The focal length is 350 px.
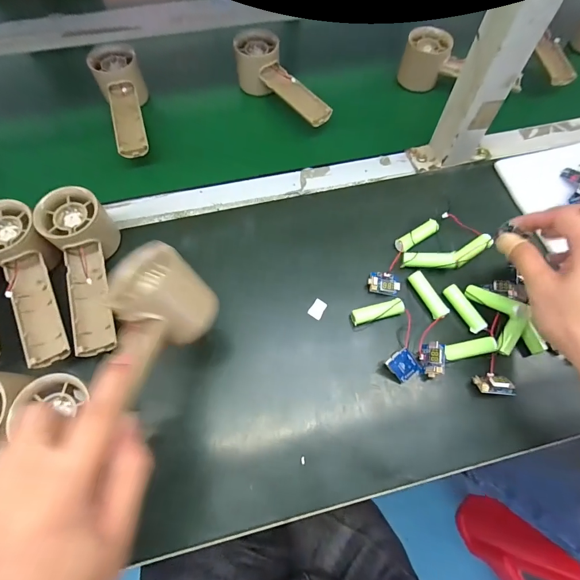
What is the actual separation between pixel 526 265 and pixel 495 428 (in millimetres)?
143

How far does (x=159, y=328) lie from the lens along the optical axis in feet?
0.759

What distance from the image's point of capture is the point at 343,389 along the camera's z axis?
1.040 feet

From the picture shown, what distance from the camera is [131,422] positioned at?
201mm

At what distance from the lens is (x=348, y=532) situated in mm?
414

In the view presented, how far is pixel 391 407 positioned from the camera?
312 millimetres

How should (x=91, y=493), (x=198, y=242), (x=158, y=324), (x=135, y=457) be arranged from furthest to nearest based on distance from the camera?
(x=198, y=242) > (x=158, y=324) > (x=135, y=457) > (x=91, y=493)

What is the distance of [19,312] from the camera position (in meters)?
0.312

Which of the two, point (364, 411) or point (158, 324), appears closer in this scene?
point (158, 324)

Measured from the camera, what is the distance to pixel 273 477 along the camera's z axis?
0.945 feet

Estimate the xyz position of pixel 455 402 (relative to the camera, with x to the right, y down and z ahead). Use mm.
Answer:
(148, 100, 314)

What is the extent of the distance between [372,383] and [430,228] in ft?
0.567

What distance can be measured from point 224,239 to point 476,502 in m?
0.989

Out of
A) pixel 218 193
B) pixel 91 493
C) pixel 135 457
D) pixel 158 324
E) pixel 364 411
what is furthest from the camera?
pixel 218 193

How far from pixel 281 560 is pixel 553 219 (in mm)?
429

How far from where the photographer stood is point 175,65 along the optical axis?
46.0 cm

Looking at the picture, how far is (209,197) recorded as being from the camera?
1.324ft

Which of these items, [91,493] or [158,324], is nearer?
[91,493]

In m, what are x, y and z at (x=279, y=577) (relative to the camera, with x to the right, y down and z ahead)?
(-0.011, 0.310, 0.378)

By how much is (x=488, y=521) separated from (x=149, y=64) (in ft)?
3.892

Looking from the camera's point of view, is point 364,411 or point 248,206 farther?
point 248,206

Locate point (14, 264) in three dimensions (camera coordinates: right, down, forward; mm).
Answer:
(-254, -24, 323)

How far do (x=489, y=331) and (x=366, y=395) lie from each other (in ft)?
0.430
